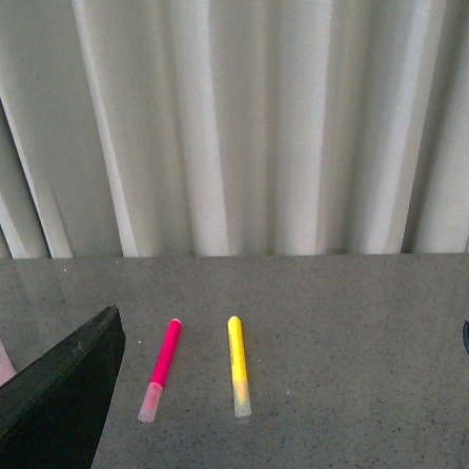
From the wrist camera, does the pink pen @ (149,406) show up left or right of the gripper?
Left
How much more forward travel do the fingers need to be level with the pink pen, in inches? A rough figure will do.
About 8 inches
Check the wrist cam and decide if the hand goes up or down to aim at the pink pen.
Down
